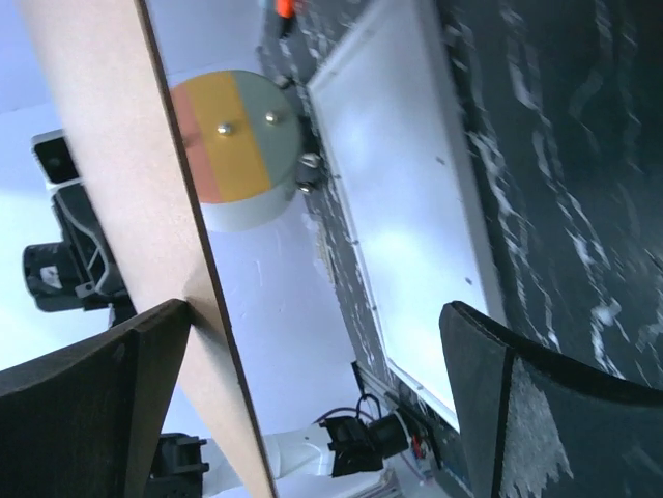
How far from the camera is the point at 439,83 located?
0.328 metres

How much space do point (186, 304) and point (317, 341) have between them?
0.895 metres

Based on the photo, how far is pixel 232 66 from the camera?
102.5cm

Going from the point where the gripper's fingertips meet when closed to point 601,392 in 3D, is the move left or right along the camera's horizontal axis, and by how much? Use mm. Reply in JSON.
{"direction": "right", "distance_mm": 47}

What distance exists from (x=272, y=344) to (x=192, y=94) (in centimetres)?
54.5

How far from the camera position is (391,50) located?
37.8cm

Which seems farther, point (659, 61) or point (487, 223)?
point (487, 223)

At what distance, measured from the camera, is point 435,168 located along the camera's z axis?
0.366 metres

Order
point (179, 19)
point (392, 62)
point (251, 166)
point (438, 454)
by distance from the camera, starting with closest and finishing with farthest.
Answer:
point (392, 62)
point (438, 454)
point (251, 166)
point (179, 19)

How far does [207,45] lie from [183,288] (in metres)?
0.883

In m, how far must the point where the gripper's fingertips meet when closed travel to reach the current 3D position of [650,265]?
0.176

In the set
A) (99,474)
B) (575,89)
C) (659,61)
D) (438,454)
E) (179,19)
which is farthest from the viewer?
(179,19)

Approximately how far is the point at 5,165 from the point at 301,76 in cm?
65.5

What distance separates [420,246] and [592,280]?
0.210m

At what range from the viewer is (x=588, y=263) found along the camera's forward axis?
253 mm

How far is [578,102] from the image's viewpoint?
227 mm

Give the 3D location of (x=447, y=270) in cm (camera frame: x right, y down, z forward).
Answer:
(10.6, 2.0, 41.2)

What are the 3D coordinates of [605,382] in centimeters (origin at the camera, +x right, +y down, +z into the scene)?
(4.7, 2.3, 7.5)

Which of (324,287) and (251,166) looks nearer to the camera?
(251,166)

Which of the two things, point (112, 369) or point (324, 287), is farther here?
point (324, 287)

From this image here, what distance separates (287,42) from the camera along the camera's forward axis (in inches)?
28.66

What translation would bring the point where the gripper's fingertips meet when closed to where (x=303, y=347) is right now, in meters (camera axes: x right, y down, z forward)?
(-0.058, 0.202, 0.865)

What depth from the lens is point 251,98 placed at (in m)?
0.738

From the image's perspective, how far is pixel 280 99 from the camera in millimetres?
747

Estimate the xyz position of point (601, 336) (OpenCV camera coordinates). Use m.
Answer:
(0.160, 0.052, 0.261)

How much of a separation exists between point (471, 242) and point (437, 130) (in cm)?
9.0

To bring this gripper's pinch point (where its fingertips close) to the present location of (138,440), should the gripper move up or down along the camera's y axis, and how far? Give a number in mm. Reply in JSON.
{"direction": "down", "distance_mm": 27}
